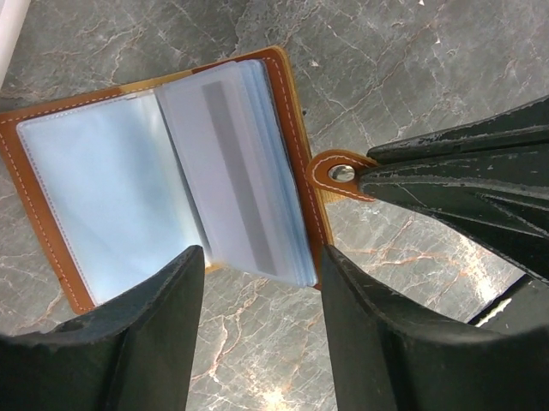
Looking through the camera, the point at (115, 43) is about 166 millimetres away.
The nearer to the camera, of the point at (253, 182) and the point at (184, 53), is the point at (253, 182).
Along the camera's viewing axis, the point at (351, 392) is 92 millimetres out.
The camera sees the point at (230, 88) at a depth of 125 millimetres.
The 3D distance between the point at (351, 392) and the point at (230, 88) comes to 98 millimetres.
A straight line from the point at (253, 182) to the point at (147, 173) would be 64 millimetres long.
